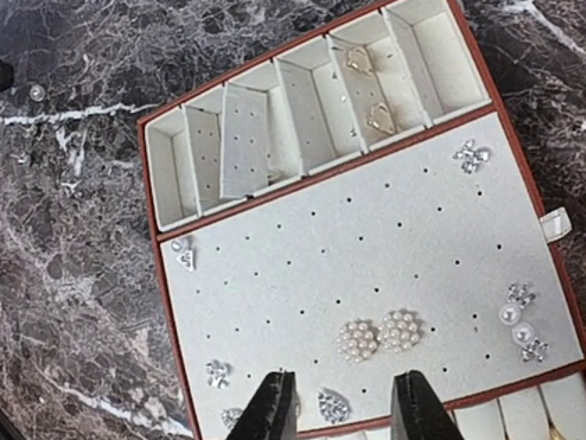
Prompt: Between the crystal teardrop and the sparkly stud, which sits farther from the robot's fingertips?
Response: sparkly stud

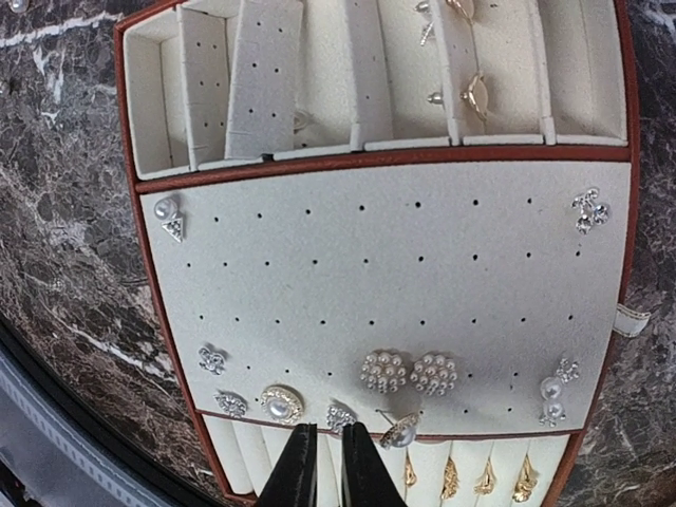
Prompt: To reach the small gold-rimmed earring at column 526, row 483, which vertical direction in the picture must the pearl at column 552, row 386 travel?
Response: down

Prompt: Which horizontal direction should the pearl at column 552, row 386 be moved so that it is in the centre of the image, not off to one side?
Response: left

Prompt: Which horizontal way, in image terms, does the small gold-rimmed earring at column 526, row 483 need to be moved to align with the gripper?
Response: left

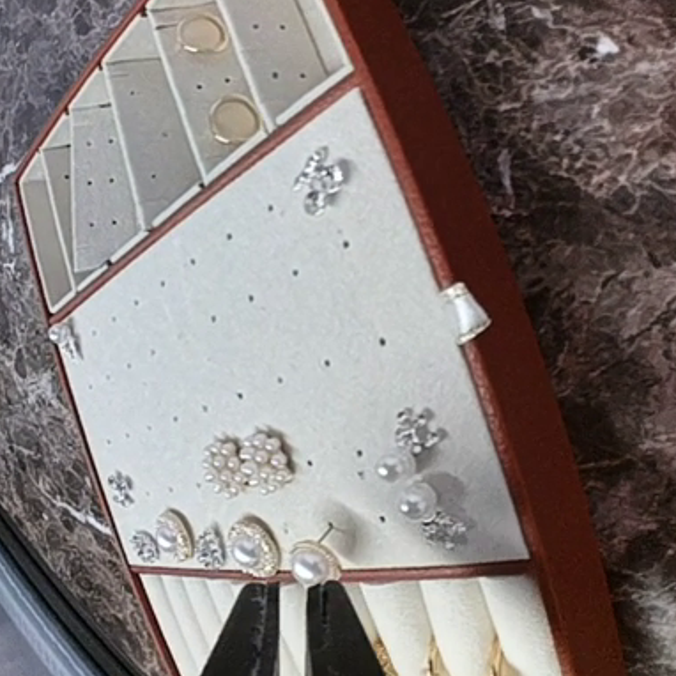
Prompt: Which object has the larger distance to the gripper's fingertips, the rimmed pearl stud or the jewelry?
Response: rimmed pearl stud

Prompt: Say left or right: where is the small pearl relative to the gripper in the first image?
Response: left

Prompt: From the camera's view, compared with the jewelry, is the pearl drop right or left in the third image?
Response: right

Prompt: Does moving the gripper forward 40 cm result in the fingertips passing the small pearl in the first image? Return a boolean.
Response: true

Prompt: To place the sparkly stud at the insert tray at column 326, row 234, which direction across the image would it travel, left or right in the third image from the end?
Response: left

